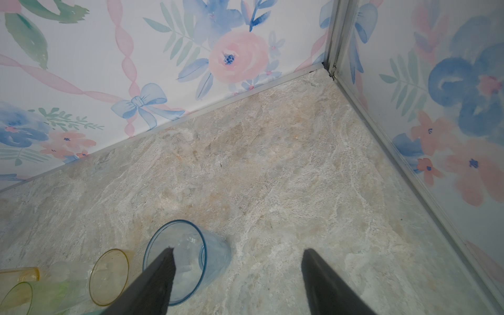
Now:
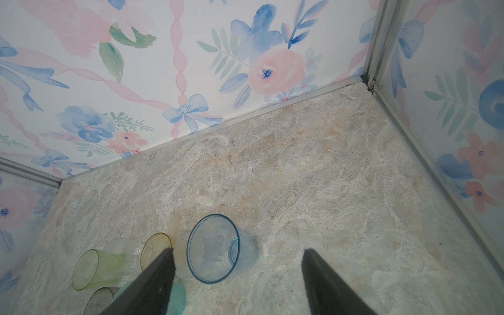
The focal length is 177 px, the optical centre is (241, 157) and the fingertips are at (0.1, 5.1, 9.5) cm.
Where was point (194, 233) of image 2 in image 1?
[151, 246]
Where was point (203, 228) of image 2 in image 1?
[166, 237]
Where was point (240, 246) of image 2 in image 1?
[208, 253]
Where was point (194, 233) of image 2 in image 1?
[152, 246]
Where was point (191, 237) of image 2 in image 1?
[148, 251]
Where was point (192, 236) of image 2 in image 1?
[150, 250]
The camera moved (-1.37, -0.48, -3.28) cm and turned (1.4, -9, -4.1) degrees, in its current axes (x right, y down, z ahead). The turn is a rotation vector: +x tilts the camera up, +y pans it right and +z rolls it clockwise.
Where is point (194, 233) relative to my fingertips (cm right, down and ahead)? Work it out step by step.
Same point in image 1: (151, 246)
Lens distortion: small
Without the rotation = (151, 246) rotated by (-1.4, 9, 4.1) degrees = (177, 240)
Parallax in x = 177 − 194 = -17 px
Pixels from centre = 177 − 241 = -64 px
Depth = (focal length × move right − pixels from centre × move ahead) ÷ parallax = (177 × (-1.37) − (-64) × (-3.28)) ÷ (-17) = (-242.49 − 209.92) ÷ (-17) = -452.41 ÷ (-17) = 26.6 cm
Right of the camera ≈ -7.1 cm
Down from the camera ≈ 10.6 cm
From the fingertips = (right, down, depth) − fingertips = (-7.1, 10.6, 26.6) − (0.1, 5.1, 9.5) = (-7.2, 5.5, 17.1) cm
Between the fingers? no
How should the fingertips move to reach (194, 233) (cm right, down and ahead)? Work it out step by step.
Same point in image 1: (152, 246)
Lens distortion: small
Without the rotation = (152, 246) rotated by (-1.4, 9, 4.1) degrees = (178, 240)
Parallax in x = 178 − 194 = -16 px
Pixels from centre = 178 − 241 = -63 px
Depth = (focal length × move right − pixels from centre × move ahead) ÷ parallax = (177 × (-1.37) − (-63) × (-3.28)) ÷ (-16) = (-242.49 − 206.64) ÷ (-16) = -449.13 ÷ (-16) = 28.1 cm
Right of the camera ≈ -7.4 cm
Down from the camera ≈ 11.2 cm
From the fingertips = (right, down, depth) − fingertips = (-7.4, 11.2, 28.1) − (0.1, 5.1, 9.5) = (-7.5, 6.1, 18.6) cm
Between the fingers? no
